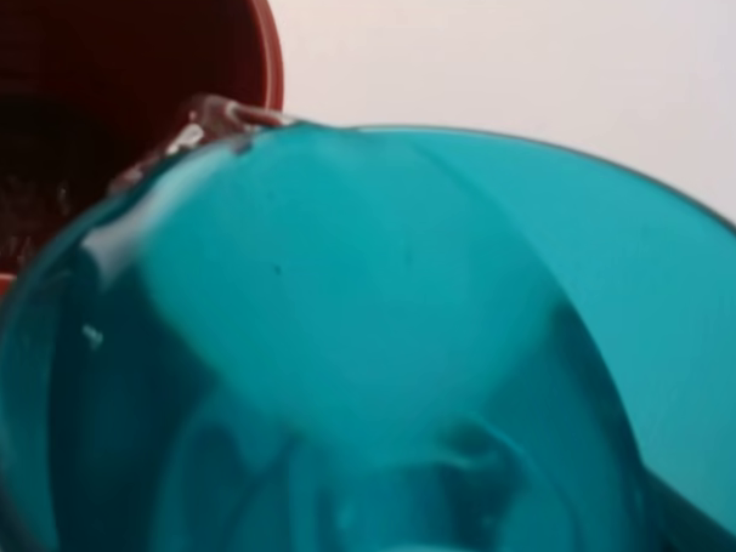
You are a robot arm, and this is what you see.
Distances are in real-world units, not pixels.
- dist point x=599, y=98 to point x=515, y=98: 4 centimeters
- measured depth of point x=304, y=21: 24 centimeters
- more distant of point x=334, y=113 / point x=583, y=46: point x=583, y=46
